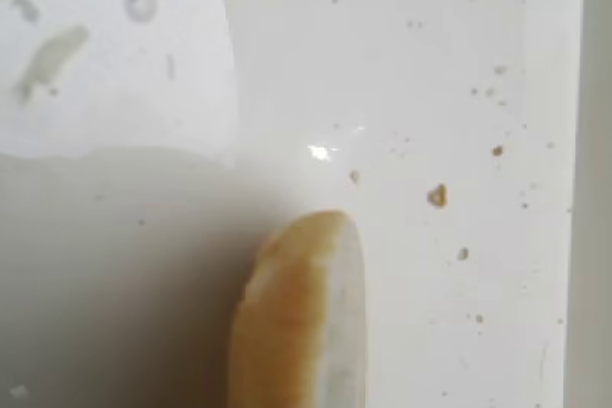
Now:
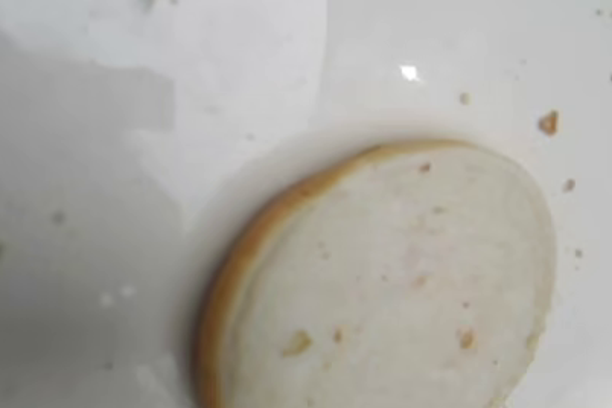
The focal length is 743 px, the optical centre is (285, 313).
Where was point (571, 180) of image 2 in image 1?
[465, 249]
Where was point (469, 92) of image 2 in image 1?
[359, 169]
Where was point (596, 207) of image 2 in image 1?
[491, 274]
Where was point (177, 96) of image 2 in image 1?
[62, 184]
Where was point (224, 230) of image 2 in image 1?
[120, 317]
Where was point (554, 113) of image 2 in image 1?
[442, 187]
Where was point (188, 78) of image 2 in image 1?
[72, 166]
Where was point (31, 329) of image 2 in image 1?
out of view
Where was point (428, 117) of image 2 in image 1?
[321, 195]
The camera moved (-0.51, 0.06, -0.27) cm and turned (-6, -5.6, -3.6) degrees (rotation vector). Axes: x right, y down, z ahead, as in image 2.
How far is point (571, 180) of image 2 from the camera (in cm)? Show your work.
In image 1: (465, 249)
Lens distortion: small
Corrected for the turn = (465, 249) rotated by (6, 5.6, 3.6) degrees = (554, 181)
Shift in x = 554 - 571 = -17 px
Pixels from centre = 554 - 285 = 269 px
Depth = (focal length * move right - pixels from centre * move ahead) / shift = (743 * (-0.51) - 269 * (-0.27)) / (-17) = (-378.93 - (-72.63)) / (-17) = -306.3 / (-17) = 18.0 cm
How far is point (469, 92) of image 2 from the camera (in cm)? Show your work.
In image 1: (359, 169)
Lens distortion: small
Corrected for the turn = (359, 169) rotated by (6, 5.6, 3.6) degrees = (448, 91)
Shift in x = 448 - 469 = -21 px
Pixels from centre = 448 - 285 = 163 px
Depth = (focal length * move right - pixels from centre * move ahead) / shift = (743 * (-0.51) - 163 * (-0.27)) / (-21) = (-378.93 - (-44.01)) / (-21) = -334.92 / (-21) = 15.9 cm
